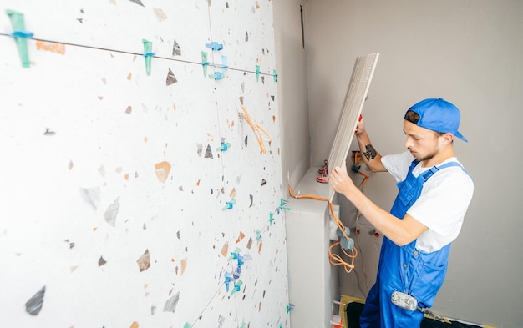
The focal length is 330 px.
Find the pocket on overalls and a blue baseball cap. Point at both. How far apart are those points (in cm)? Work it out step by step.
Pocket on overalls: pixel (427, 283), depth ≈ 150.1 cm
Blue baseball cap: pixel (439, 116), depth ≈ 137.3 cm
Difference across the image ≈ 74.9 cm
Depth difference = 150.1 − 137.3 = 12.8 cm
Total distance = √(difference across the image² + depth difference²) = √(74.9² + 12.8²) = 76.0 cm
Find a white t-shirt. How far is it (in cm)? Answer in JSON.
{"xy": [435, 199], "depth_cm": 132.0}
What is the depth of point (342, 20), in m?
2.005
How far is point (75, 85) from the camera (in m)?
0.584
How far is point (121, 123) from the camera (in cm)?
65.4
